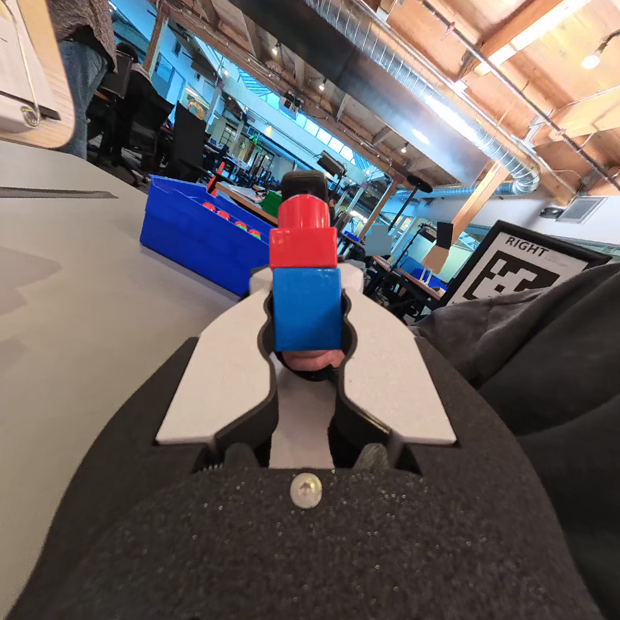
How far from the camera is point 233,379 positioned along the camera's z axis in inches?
3.02

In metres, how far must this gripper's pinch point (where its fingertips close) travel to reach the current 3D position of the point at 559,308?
0.346

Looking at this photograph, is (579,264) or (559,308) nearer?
(559,308)

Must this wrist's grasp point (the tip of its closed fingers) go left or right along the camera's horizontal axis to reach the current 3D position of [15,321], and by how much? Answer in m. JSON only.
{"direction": "left", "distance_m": 0.222}

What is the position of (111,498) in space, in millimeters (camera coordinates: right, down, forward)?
(-39, 37, 51)

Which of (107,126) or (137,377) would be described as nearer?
(137,377)

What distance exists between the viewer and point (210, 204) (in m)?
0.533

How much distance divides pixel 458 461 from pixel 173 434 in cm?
6.6

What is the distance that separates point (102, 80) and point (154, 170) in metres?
1.295

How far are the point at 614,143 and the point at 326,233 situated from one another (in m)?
4.908

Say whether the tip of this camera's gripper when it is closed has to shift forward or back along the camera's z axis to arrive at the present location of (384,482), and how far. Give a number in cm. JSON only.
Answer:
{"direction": "back", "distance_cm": 9.3}

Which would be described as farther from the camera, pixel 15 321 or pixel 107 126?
pixel 107 126

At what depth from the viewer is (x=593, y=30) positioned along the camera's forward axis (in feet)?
7.198

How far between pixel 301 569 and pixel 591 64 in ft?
13.306

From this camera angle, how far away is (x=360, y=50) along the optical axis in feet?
10.266

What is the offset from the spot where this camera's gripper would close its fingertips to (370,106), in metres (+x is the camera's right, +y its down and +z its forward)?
(0.833, -2.802, 3.449)

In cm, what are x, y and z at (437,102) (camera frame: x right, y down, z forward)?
(147.8, -240.9, 302.5)

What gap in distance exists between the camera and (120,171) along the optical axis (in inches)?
127.29

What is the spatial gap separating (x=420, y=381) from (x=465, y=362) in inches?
13.44

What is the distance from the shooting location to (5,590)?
0.337ft

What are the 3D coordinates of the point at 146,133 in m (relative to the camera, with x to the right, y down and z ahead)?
(-1.845, -1.999, 2.941)

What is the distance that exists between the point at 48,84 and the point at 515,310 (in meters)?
0.559

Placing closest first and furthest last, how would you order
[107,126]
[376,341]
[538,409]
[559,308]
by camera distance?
[376,341] < [538,409] < [559,308] < [107,126]

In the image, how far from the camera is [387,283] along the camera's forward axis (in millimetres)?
3772

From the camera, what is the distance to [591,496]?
21.4 centimetres

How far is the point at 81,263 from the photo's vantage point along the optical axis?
0.969 ft

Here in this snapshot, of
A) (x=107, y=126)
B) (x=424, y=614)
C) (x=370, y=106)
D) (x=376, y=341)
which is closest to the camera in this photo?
(x=424, y=614)
